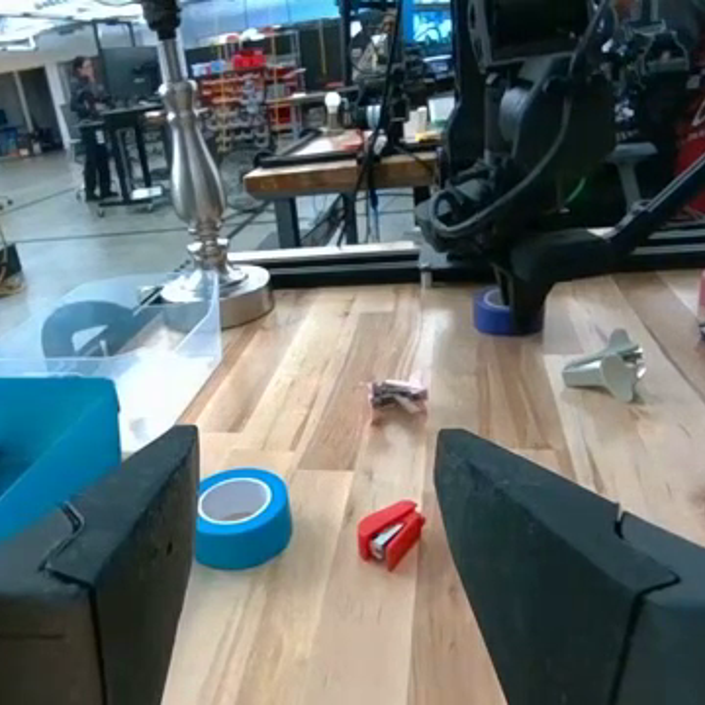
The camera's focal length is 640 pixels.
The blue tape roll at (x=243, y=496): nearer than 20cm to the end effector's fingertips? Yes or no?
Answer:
No
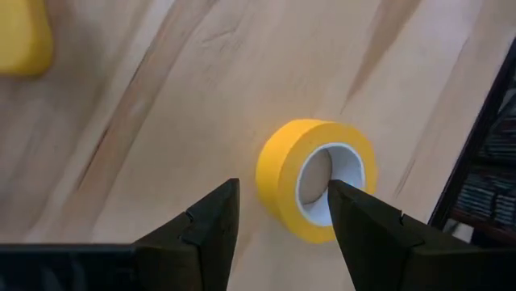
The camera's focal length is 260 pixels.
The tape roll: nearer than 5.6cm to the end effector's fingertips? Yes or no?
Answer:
Yes
